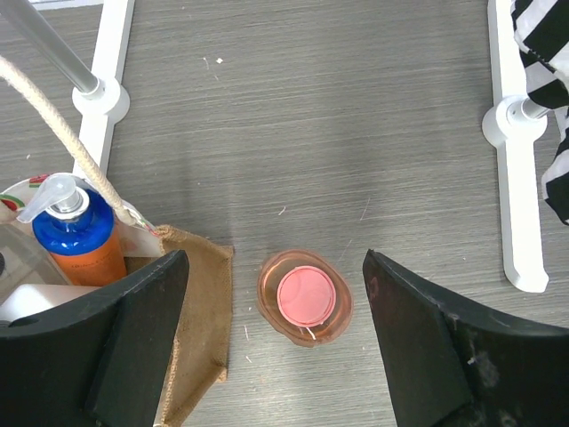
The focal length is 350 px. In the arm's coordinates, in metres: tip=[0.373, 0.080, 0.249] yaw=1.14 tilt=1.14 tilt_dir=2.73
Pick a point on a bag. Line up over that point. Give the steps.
Bag: pixel (199, 312)
Going straight down, the gripper lands at: (280, 275)
Gap right in the picture ≈ -0.065 m
Gap up in the picture ≈ -0.022 m
Picture right, in the arm's axes = (cos(yaw), sin(yaw)) = (cos(1.14), sin(1.14)) = (0.418, 0.909)
Picture up, in the arm's axes = (-sin(yaw), cos(yaw)) = (-0.909, 0.418)
Move = gap right × picture right + gap up × picture up = -0.065 × (0.418, 0.909) + (-0.022) × (-0.909, 0.418) = (-0.007, -0.068) m
New position = tip + move = (0.373, 0.080) + (-0.007, -0.068) = (0.366, 0.012) m
Length of the move = √((-0.007)² + (-0.068)²) = 0.068 m
Lined up before the move (within 0.02 m)? 0.068 ≥ 0.02, so no
